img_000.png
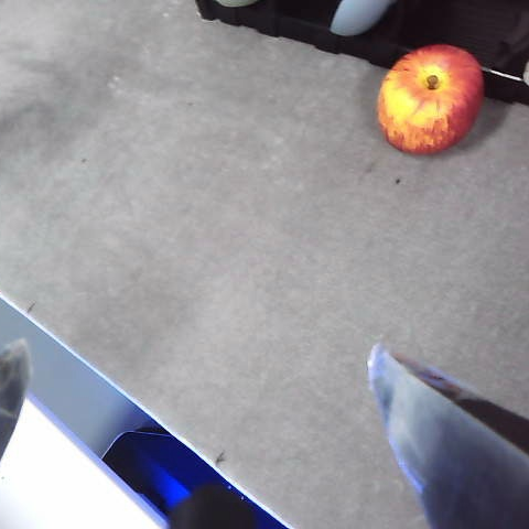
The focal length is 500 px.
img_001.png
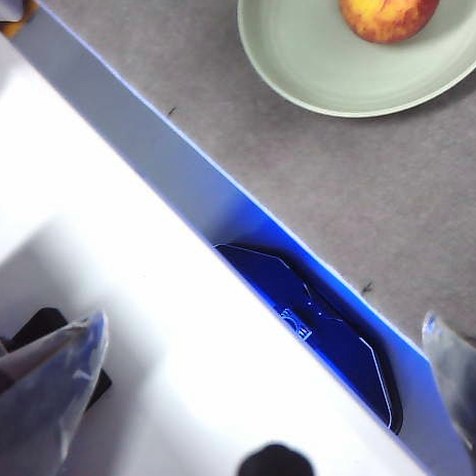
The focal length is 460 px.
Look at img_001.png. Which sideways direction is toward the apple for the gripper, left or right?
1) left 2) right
2) right
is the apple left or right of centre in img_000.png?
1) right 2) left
1) right
